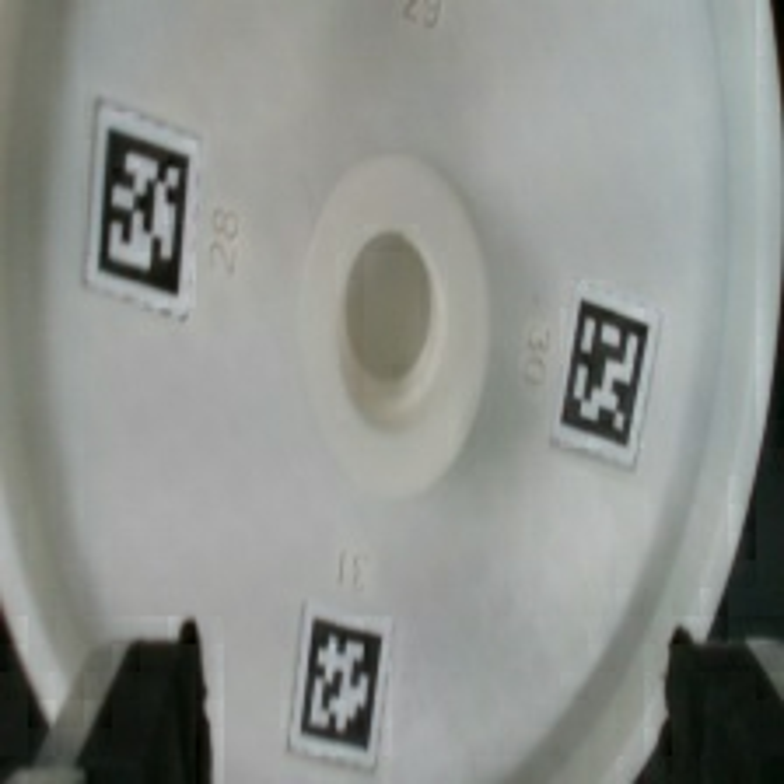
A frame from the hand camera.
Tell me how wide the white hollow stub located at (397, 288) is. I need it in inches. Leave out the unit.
1.7
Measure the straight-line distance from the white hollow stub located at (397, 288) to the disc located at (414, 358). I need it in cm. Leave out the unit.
1.1
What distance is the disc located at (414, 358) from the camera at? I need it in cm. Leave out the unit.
14.5
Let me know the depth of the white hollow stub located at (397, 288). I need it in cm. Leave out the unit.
14.2
